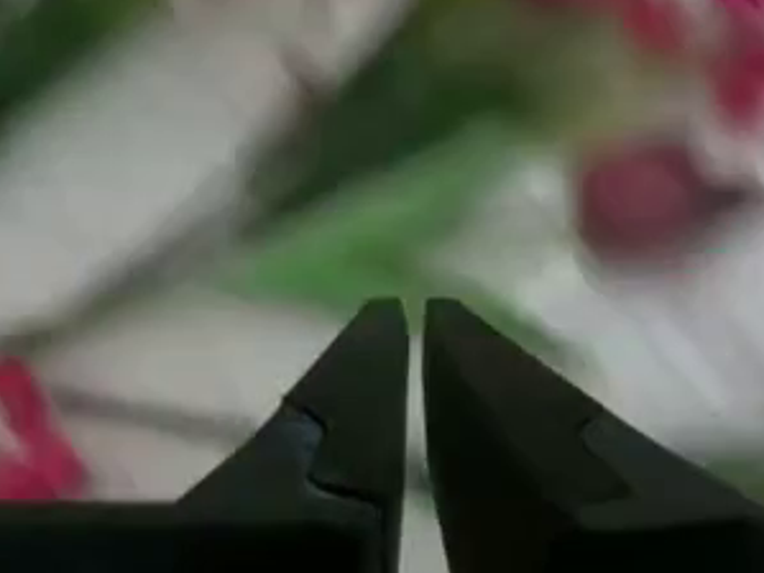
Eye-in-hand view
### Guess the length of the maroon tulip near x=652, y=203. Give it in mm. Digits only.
43

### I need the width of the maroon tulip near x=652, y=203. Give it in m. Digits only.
0.030

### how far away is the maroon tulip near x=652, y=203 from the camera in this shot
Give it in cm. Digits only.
21.6

